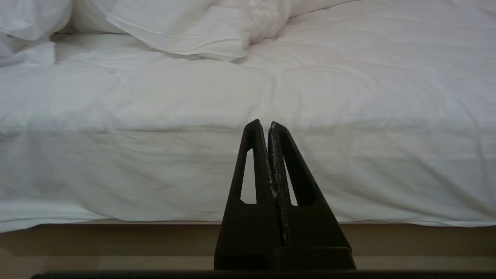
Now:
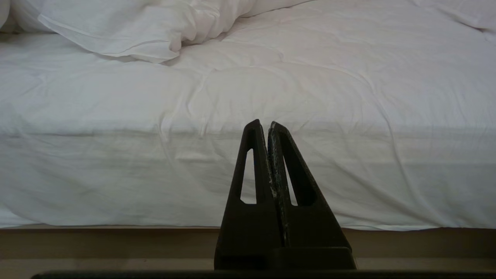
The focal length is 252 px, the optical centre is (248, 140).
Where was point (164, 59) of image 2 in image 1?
[236, 57]
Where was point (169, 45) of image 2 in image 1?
[241, 43]
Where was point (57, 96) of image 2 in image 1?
[141, 93]
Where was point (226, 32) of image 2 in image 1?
[278, 32]
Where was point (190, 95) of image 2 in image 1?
[272, 92]
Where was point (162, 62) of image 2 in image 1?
[232, 61]
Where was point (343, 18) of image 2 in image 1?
[386, 19]
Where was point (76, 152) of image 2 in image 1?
[160, 147]
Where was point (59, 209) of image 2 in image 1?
[133, 205]
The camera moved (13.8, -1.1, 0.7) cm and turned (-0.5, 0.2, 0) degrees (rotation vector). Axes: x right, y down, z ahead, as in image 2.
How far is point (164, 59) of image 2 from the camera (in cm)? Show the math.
In image 1: (236, 57)
Lens distortion: small
Corrected for the turn = (236, 57) rotated by (0.5, -0.2, 0) degrees = (235, 55)
Parallax in x = 235 - 164 = 71 px
Pixels from centre = 235 - 248 = -13 px
Depth = (focal length * move right - pixels from centre * move ahead) / parallax = (252 * 13.8 - (-13) * 0.7) / 71 = (3477.6 - (-9.1)) / 71 = 3486.7 / 71 = 49.1 cm
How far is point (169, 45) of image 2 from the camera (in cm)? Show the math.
In image 1: (241, 43)
Lens distortion: small
Corrected for the turn = (241, 43) rotated by (0.5, -0.2, 0) degrees = (240, 40)
Parallax in x = 240 - 169 = 71 px
Pixels from centre = 240 - 248 = -8 px
Depth = (focal length * move right - pixels from centre * move ahead) / parallax = (252 * 13.8 - (-8) * 0.7) / 71 = (3477.6 - (-5.6)) / 71 = 3483.2 / 71 = 49.1 cm
